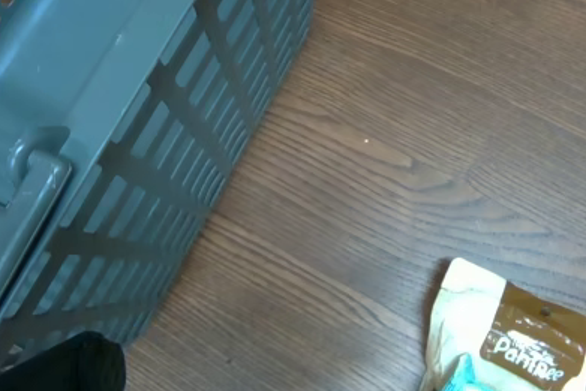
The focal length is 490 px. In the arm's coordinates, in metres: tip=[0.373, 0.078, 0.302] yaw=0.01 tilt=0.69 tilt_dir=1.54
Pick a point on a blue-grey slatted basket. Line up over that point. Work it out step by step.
Blue-grey slatted basket: at (87, 39)
Where the gripper would land: (335, 317)
Gap right in the picture ≈ -0.220 m
Gap up in the picture ≈ 0.231 m
Picture right, in the arm's axes = (cos(yaw), sin(yaw)) = (cos(0.01), sin(0.01)) = (1.000, 0.010)
Picture up, in the arm's axes = (-sin(yaw), cos(yaw)) = (-0.010, 1.000)
Move = gap right × picture right + gap up × picture up = -0.220 × (1.000, 0.010) + 0.231 × (-0.010, 1.000) = (-0.222, 0.229) m
Goal = tip + move = (0.373, 0.078) + (-0.222, 0.229) = (0.151, 0.307) m
Distance to move = √((-0.222)² + 0.229²) = 0.319 m
Lined up already (within 0.02 m)? 0.319 ≥ 0.02, so no
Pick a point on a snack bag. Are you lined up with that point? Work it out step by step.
Snack bag: at (514, 346)
Where the gripper would land: (335, 317)
Gap right in the picture ≈ 0.130 m
Gap up in the picture ≈ -0.018 m
Picture right, in the arm's axes = (cos(yaw), sin(yaw)) = (cos(0.01), sin(0.01)) = (1.000, 0.010)
Picture up, in the arm's axes = (-sin(yaw), cos(yaw)) = (-0.010, 1.000)
Move = gap right × picture right + gap up × picture up = 0.130 × (1.000, 0.010) + (-0.018) × (-0.010, 1.000) = (0.130, -0.017) m
Goal = tip + move = (0.373, 0.078) + (0.130, -0.017) = (0.503, 0.061) m
Distance to move = √(0.130² + (-0.017)²) = 0.131 m
Lined up (within 0.02 m)? 0.131 ≥ 0.02, so no
